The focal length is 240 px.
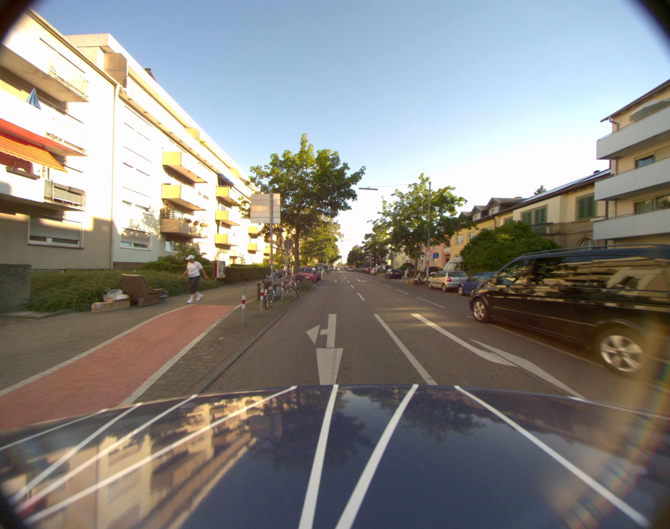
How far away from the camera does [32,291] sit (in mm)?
6480

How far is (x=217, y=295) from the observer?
1137cm

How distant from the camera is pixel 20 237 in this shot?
34.4 ft

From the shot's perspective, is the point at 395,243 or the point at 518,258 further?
the point at 395,243

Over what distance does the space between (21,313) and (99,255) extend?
1043cm

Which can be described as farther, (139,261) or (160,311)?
(139,261)

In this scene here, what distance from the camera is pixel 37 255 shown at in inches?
437

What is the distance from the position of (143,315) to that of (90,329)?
4.75ft

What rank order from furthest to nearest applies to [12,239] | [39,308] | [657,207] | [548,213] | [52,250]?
[548,213] → [657,207] → [52,250] → [12,239] → [39,308]

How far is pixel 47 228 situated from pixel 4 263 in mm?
2351

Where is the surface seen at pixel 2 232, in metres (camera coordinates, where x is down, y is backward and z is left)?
(-1.46, -9.94, 14.09)

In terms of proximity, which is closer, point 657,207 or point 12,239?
point 12,239

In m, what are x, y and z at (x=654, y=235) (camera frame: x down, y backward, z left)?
(-1.80, -13.51, -18.26)

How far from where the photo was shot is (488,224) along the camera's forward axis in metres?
29.2

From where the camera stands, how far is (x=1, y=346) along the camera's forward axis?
424cm

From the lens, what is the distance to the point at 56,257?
11.9 m

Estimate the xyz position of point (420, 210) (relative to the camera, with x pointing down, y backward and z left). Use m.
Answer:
(-5.35, -22.26, -7.98)

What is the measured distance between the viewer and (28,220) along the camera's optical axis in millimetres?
10749

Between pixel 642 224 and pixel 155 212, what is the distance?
104ft

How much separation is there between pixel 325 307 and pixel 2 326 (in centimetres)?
803

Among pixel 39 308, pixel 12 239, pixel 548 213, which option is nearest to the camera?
pixel 39 308

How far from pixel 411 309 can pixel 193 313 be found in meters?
7.49

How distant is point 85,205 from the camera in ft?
38.7
